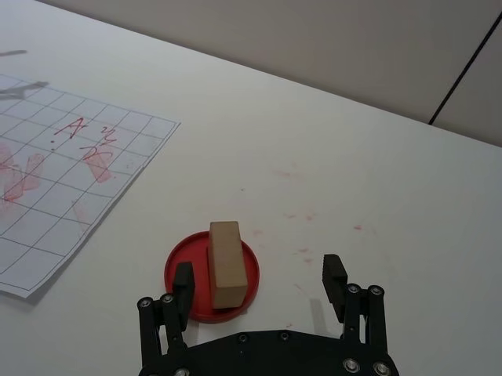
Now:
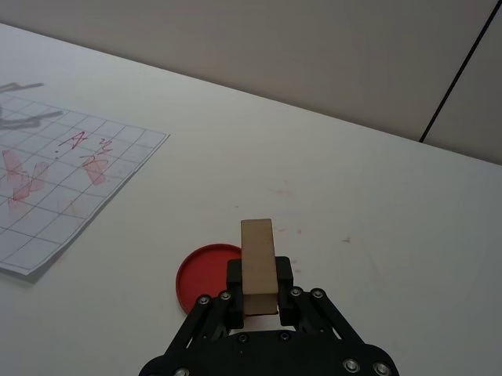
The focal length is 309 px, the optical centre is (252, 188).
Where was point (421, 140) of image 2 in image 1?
[431, 122]
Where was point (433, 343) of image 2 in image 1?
[450, 337]
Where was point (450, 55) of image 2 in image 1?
[471, 30]
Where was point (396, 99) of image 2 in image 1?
[408, 77]
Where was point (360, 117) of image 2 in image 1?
[368, 96]
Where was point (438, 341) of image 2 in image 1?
[455, 335]
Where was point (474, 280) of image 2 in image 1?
[490, 271]
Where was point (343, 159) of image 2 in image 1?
[352, 141]
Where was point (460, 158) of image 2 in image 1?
[471, 142]
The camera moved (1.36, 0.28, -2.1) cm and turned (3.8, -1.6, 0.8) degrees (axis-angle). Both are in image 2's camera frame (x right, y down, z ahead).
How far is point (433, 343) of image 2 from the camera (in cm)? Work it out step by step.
Same point in image 1: (450, 337)
Lens distortion: small
With the camera's turn undone = (450, 337) rotated by (-3.8, 1.6, -0.8) degrees = (472, 363)
Parallax in x = 472 - 433 = 39 px
Pixels from centre = 472 - 252 = 220 px
Depth = (focal length × move right - pixels from centre × move ahead) / parallax = (309 × 1.36 - 220 × (-2.1)) / 39 = (420.24 - (-462)) / 39 = 882.24 / 39 = 22.6 cm
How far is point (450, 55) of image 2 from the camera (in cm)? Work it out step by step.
Same point in image 1: (471, 30)
Lens distortion: small
With the camera's turn undone = (471, 30) rotated by (-3.8, 1.6, -0.8) degrees = (475, 49)
Parallax in x = 475 - 450 = 25 px
Pixels from centre = 475 - 252 = 223 px
Depth = (focal length × move right - pixels from centre × move ahead) / parallax = (309 × 1.36 - 223 × (-2.1)) / 25 = (420.24 - (-468.3)) / 25 = 888.54 / 25 = 35.5 cm
